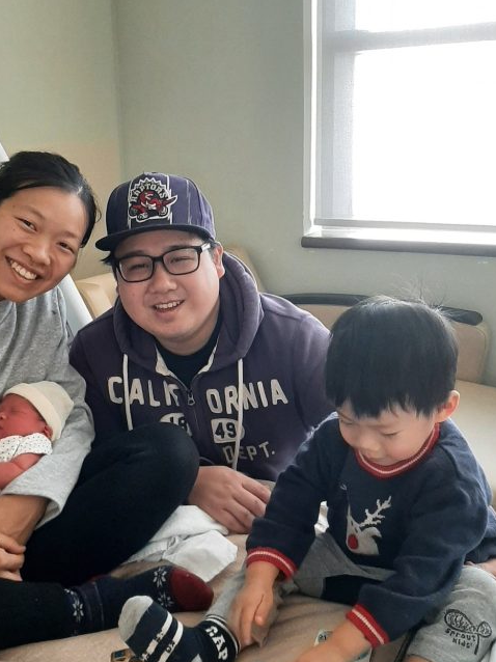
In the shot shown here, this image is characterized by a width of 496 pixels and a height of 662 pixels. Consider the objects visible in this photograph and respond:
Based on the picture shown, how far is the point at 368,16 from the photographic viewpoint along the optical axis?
8.30 feet

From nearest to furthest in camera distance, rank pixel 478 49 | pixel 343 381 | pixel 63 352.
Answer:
pixel 343 381, pixel 63 352, pixel 478 49

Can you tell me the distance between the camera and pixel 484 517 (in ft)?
3.92

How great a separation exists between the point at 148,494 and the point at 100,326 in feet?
1.26

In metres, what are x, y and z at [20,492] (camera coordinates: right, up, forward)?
(-0.34, -0.24, 1.28)

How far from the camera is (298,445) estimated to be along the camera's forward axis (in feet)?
5.29

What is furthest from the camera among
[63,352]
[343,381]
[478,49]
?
[478,49]

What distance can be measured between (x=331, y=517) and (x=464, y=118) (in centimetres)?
152

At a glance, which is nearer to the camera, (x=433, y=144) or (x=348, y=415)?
(x=348, y=415)

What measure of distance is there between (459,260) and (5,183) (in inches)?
59.1

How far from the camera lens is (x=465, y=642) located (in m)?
1.12

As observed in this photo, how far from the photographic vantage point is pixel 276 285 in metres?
2.88

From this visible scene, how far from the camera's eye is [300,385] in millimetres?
1539

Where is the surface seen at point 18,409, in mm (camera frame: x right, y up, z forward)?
(-365, -125, 1372)

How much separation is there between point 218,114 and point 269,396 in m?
1.54

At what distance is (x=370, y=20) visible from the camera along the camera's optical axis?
253 centimetres

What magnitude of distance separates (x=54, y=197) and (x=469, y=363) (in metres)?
1.49

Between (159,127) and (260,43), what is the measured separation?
18.6 inches

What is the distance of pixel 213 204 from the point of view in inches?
115

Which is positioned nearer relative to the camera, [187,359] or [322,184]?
[187,359]

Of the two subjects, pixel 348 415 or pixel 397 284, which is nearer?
pixel 348 415

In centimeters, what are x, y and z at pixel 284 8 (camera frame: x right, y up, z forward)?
(11, 98, 263)

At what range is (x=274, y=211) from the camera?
2811 millimetres
